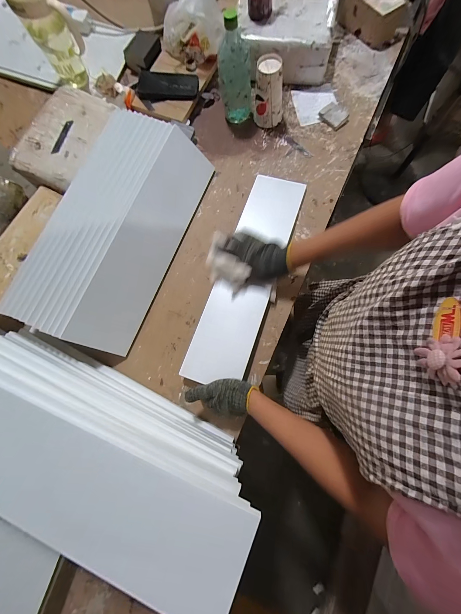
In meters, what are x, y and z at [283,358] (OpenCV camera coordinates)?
(0.296, 0.293, 1.291)

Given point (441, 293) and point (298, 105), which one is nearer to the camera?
point (441, 293)

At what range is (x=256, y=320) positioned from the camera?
21.27 inches

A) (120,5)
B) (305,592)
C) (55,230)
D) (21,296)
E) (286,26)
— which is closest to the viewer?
(21,296)

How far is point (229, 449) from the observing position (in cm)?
44.1

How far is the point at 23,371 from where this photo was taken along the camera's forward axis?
0.43 metres

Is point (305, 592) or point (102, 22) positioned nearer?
point (102, 22)

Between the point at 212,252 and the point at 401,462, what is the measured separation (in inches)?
19.56

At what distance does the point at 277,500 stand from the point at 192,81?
1706 mm

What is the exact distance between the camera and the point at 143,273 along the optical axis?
0.59 metres

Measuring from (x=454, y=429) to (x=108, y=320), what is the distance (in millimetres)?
585

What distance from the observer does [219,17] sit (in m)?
0.71

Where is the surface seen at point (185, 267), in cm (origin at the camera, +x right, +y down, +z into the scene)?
(-11.2, -9.8, 61.7)

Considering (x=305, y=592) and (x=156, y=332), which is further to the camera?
(x=305, y=592)

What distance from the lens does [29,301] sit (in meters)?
0.53

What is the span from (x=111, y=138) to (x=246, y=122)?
0.38 m

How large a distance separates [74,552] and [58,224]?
2.031ft

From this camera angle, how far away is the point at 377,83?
68.2 cm

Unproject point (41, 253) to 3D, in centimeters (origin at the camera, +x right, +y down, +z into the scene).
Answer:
(-43.0, -11.9, 57.5)

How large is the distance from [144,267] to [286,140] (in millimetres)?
529

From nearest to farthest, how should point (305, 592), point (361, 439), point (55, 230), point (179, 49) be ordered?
point (361, 439) → point (55, 230) → point (179, 49) → point (305, 592)

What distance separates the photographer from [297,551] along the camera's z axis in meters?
1.07

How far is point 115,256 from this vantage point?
54.7cm
